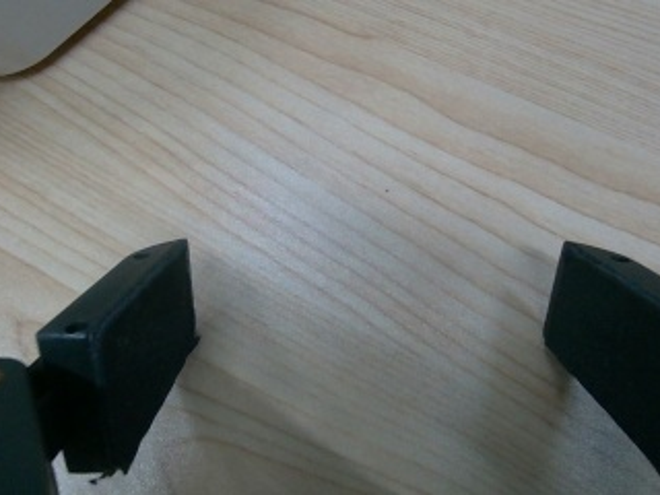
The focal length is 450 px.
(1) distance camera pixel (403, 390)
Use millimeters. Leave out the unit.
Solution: 96
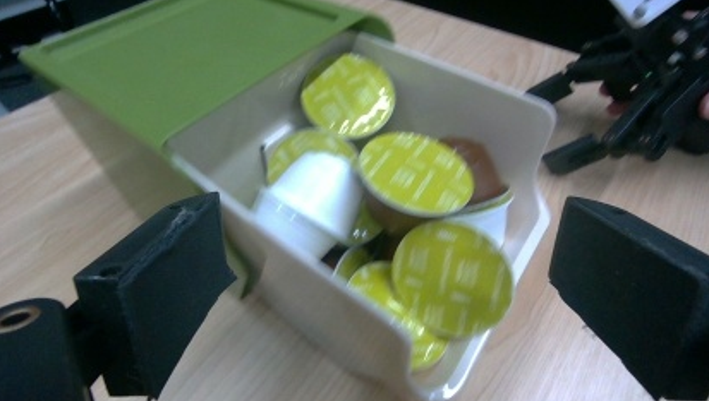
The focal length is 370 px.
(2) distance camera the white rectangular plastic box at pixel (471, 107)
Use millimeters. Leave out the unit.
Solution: 200
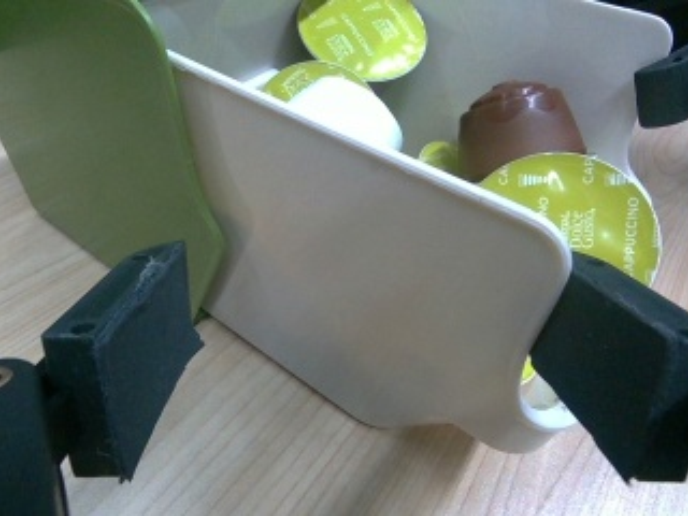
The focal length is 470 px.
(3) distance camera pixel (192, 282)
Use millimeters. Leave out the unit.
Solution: 159
